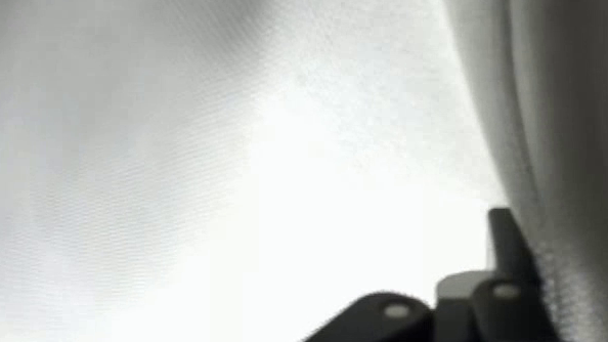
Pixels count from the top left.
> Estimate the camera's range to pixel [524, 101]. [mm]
Measured from the camera, pixel [524, 101] is 143 millimetres away.
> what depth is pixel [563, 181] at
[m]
Relative to the camera, pixel [563, 181] sits at a depth of 0.146 metres.
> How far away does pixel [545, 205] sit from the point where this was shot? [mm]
Measured from the camera, pixel [545, 205] is 146 millimetres away.
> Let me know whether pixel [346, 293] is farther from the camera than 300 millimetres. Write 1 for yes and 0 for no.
0
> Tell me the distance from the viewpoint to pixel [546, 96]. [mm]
Pixel [546, 96] is at a depth of 143 millimetres.
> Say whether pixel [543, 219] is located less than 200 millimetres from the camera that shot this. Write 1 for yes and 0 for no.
1
